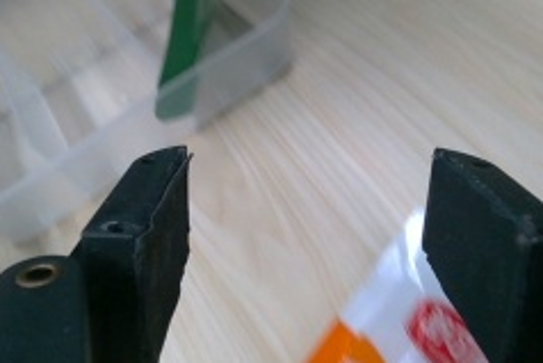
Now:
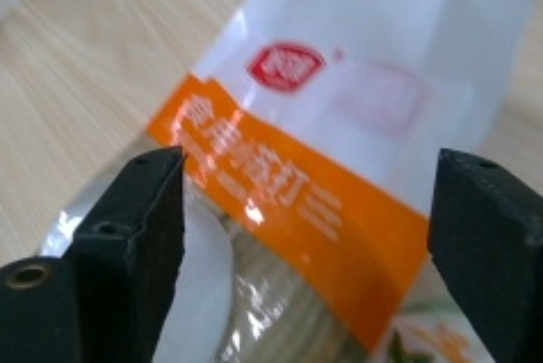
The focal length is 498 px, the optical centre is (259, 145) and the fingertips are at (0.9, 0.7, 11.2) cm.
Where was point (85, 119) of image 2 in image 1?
[208, 321]
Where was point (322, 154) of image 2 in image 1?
out of view
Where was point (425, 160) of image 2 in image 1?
out of view
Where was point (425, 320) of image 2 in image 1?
out of view
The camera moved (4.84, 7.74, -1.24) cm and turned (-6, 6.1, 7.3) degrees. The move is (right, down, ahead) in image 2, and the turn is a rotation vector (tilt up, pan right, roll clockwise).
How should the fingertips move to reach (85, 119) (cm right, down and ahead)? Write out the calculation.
Match in image 1: (208, 321)
Lens distortion: small
Without the rotation = (208, 321) rotated by (6, -6.1, -7.3) degrees = (176, 275)
Shift in y = 275 − 119 = 156 px
Pixels from centre = 275 − 145 = 130 px
Depth = (focal length × move down − pixels from centre × move ahead) ÷ shift = (498 × 7.74 − 130 × (-1.24)) ÷ 156 = (3854.52 − (-161.2)) ÷ 156 = 4015.72 ÷ 156 = 25.7 cm
Right of the camera = (x − centre x) × depth ÷ focal length = (85 − 259) × 25.7 ÷ 498 = -9.0 cm
Down from the camera = (y − centre y) × depth ÷ focal length = (119 − 145) × 25.7 ÷ 498 = -1.3 cm
Offset = (right, down, depth) − fingertips = (-9.0, -1.3, 25.7) − (0.9, 0.7, 11.2) = (-9.9, -2.0, 14.5) cm
Would closing now pinch that exact spot? no
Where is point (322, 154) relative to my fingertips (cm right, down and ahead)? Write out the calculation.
Match in image 1: out of view, so can't triangulate
Depth by eye ≈ 16.8 cm
Right of the camera = (x − centre x) × depth ÷ focal length = (322 − 259) × 16.8 ÷ 498 = 2.1 cm
Down from the camera = (y − centre y) × depth ÷ focal length = (154 − 145) × 16.8 ÷ 498 = 0.3 cm
Offset = (right, down, depth) − fingertips = (2.1, 0.3, 16.8) − (0.9, 0.7, 11.2) = (1.2, -0.4, 5.6) cm
Would closing now pinch that exact spot? no
